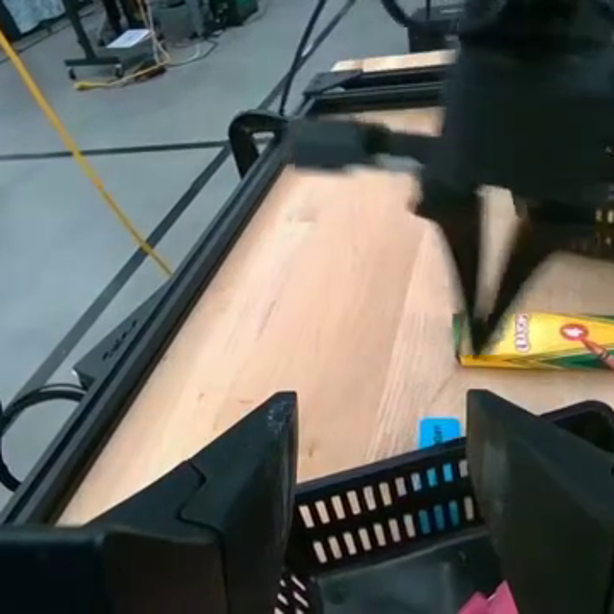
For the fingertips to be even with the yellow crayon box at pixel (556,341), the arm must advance 0.194 metres.
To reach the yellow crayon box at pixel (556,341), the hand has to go right.
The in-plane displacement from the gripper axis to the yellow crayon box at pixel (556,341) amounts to 0.120 metres to the right and 0.068 metres down.
